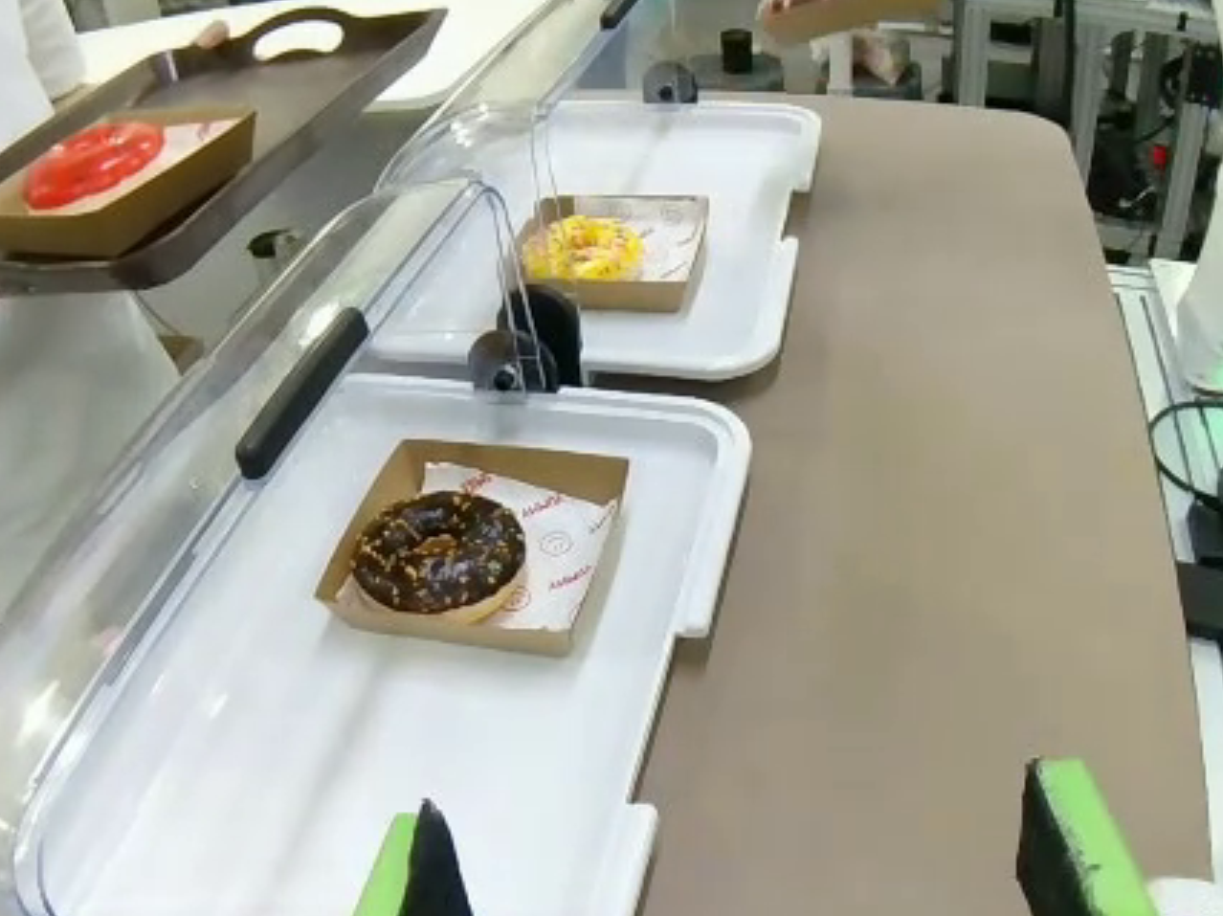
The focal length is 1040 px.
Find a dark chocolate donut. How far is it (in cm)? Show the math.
Position in the image: (440, 547)
Opposite edges: (348, 552), (523, 552)
Span in the image = 523 - 348 = 175 px
True span ≈ 9.3 cm
Depth = focal length · true span / span in the image = 1040 · 9.3 / 175 = 55.3 cm
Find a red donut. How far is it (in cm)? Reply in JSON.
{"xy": [93, 165], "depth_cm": 48.5}
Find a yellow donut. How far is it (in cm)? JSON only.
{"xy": [584, 248], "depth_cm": 76.4}
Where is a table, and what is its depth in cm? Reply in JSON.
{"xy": [966, 435], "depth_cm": 63.3}
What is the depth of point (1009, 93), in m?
3.104
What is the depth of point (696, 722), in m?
0.491
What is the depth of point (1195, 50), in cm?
214.0
